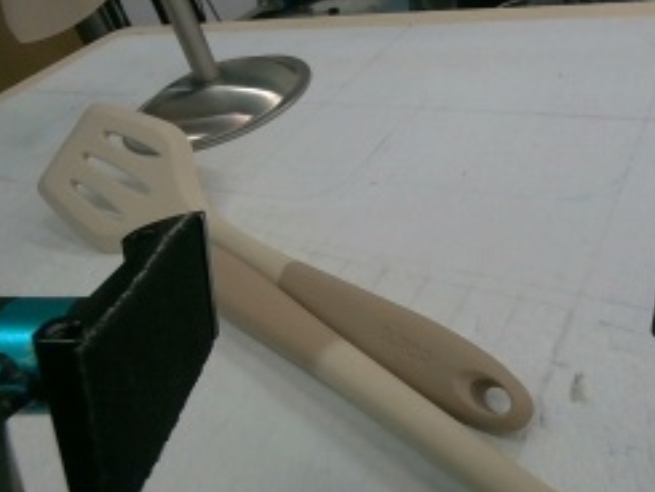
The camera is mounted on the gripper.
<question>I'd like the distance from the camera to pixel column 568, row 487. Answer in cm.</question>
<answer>approximately 15.9 cm</answer>
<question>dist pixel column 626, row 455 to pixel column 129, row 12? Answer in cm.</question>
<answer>approximately 201.6 cm</answer>
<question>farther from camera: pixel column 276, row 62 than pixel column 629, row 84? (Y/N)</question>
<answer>Y</answer>
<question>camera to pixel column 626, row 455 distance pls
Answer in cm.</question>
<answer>approximately 16.0 cm</answer>
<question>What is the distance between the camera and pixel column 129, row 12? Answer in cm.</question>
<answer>approximately 186.6 cm</answer>
